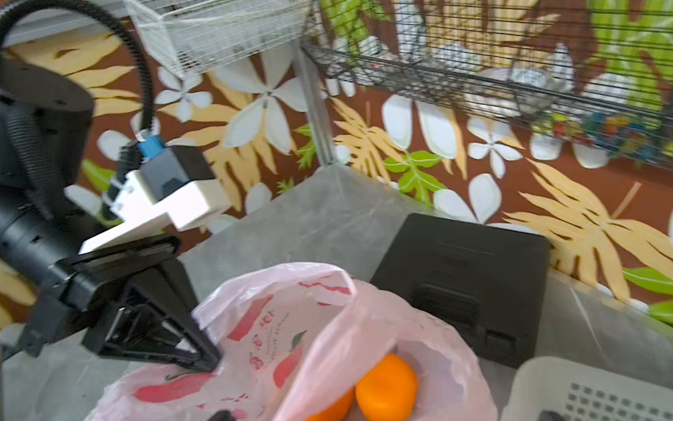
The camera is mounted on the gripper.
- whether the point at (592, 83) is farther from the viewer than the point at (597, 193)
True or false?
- False
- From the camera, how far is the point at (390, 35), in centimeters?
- 59.6 cm
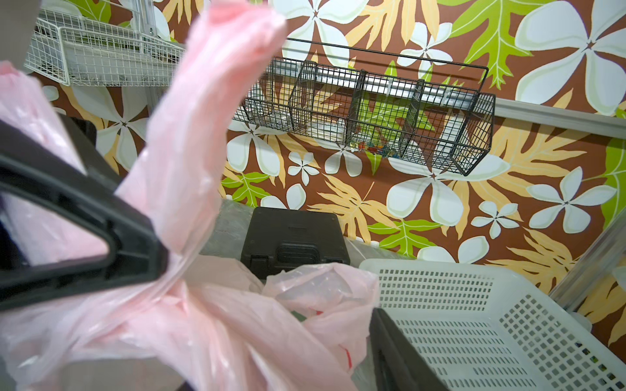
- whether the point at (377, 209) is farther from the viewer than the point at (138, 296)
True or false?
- True
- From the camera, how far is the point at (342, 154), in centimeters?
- 59.1 cm
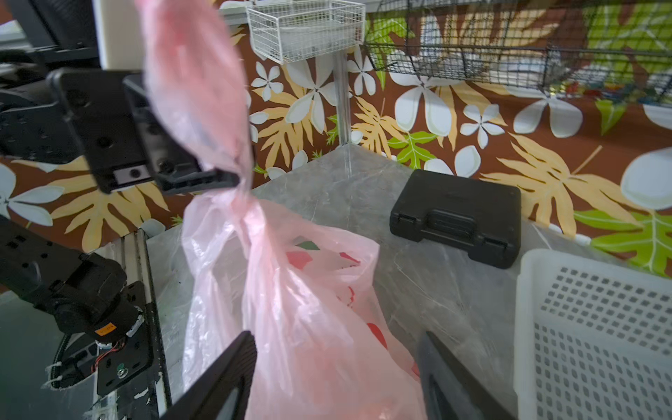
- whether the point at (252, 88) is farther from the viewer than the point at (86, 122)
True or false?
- True
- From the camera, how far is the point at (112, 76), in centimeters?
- 12.4 cm
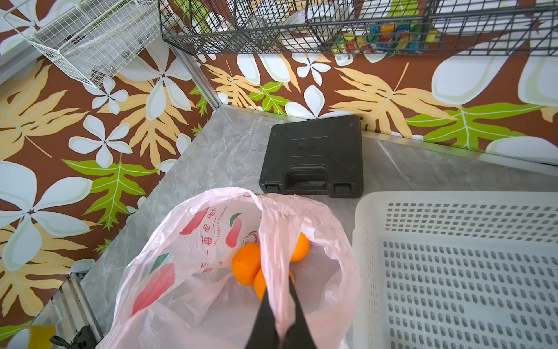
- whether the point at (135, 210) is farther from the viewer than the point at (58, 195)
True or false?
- True
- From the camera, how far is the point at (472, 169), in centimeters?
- 39.0 cm
